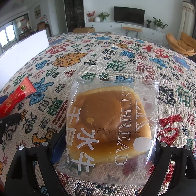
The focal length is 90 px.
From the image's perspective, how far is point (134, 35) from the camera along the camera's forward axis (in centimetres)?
195.9

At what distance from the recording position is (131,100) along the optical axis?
82 millimetres

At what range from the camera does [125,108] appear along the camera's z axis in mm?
78

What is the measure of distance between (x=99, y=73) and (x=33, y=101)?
0.148 m

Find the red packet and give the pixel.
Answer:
[18, 95]

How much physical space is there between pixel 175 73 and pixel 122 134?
25.8 centimetres

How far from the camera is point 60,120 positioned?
126mm

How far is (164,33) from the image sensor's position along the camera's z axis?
1532 mm

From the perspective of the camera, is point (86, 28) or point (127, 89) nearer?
point (127, 89)

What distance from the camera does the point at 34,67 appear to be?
0.802 ft

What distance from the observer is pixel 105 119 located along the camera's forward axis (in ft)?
0.246

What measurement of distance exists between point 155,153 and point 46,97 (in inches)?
7.28

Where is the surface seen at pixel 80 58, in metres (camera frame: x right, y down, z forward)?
(-0.049, -0.108, 0.239)

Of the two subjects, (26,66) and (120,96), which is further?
(26,66)

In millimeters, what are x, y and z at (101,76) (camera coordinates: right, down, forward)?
(6, -44, 184)

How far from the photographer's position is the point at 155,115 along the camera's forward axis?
74 millimetres

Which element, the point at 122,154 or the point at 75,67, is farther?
the point at 75,67

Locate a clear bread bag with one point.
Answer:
(110,120)

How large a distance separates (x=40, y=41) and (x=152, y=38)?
2.639 metres
